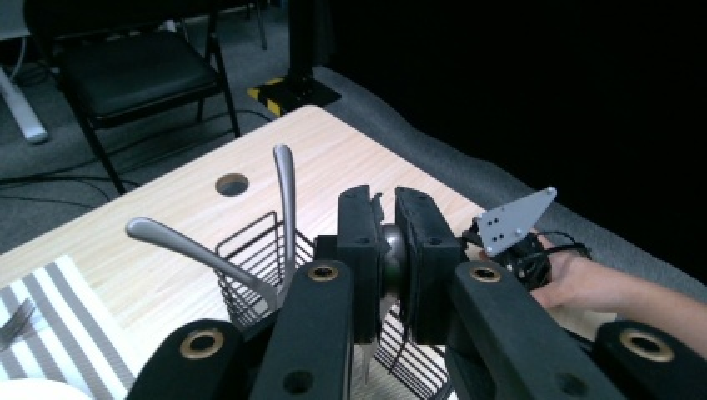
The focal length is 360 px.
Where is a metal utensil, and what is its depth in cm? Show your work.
Pixel: (145, 229)
Edges: (130, 221), (276, 299)
Size in pixels = sqrt((276 - 130)**2 + (299 - 221)**2) = 166 px
Actual size ~ 13.5 cm
Depth = focal length * actual size / size in pixels = 360 * 13.5 / 166 = 29.3 cm
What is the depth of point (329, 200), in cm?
54.6
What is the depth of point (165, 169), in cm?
142.1
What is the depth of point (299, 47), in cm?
164.2
